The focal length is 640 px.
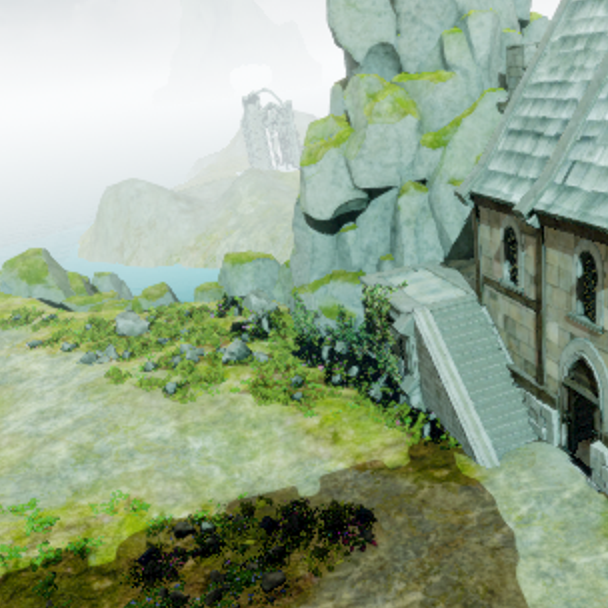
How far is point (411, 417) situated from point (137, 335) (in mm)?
15671

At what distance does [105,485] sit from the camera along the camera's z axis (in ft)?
70.4

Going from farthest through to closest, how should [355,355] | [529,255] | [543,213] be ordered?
[355,355] > [529,255] > [543,213]

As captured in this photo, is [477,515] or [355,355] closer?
[477,515]

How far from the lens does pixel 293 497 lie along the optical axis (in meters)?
19.7

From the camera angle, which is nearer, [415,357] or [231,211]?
[415,357]

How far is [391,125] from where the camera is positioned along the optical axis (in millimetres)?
27360

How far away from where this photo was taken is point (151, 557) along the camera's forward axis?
1793 centimetres

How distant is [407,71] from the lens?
29159 mm

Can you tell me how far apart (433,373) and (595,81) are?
394 inches

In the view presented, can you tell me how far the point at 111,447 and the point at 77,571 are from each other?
5.71 meters

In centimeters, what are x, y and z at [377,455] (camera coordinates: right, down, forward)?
(250, 514, 2104)

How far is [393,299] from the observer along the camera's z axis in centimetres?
2410

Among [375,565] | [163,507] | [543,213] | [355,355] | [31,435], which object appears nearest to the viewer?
[375,565]

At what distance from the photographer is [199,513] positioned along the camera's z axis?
65.0 ft

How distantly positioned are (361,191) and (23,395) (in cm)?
1642

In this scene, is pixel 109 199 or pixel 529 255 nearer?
pixel 529 255

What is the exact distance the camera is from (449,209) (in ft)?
87.8

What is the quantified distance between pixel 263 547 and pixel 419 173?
1701 cm

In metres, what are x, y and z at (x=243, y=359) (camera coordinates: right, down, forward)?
(-2.42, 2.48, 27.78)

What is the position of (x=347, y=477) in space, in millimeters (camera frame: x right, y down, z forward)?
(1420, 5631, 20149)

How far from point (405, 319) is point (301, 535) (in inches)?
337

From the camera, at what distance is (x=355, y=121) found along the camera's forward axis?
2860 cm
